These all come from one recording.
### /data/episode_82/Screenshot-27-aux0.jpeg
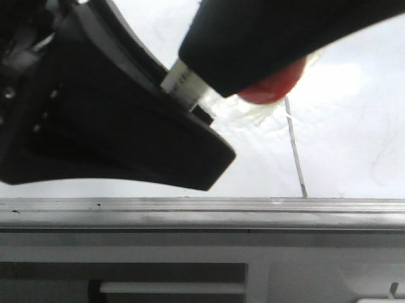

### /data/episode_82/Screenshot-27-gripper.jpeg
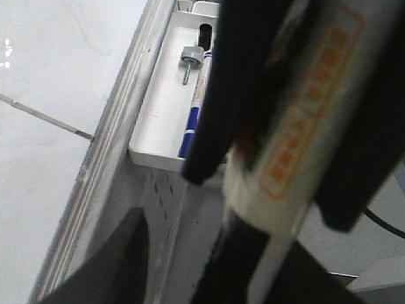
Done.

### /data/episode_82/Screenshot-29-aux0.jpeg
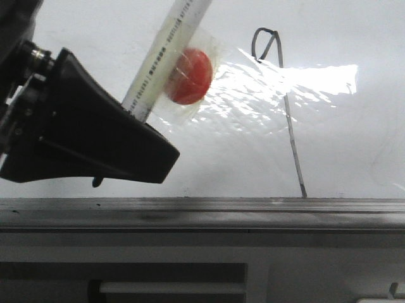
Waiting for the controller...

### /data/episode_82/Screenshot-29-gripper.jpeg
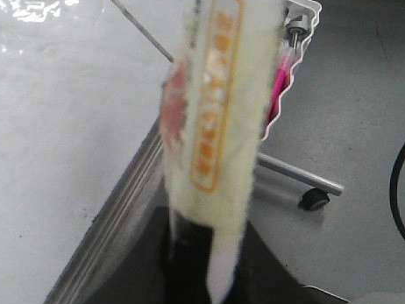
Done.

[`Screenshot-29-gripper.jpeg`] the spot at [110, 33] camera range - 20.0 centimeters
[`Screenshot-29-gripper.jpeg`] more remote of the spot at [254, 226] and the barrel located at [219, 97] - The spot at [254, 226]
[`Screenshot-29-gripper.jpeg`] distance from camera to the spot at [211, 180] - 7.4 centimeters
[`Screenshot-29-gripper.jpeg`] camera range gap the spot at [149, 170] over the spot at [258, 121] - 13.2 centimeters
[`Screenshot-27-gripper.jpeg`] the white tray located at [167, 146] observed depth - 43.1 centimeters
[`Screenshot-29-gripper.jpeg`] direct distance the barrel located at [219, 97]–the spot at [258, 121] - 0.9 centimeters
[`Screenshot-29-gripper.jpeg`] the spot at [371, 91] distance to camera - 146.2 centimeters
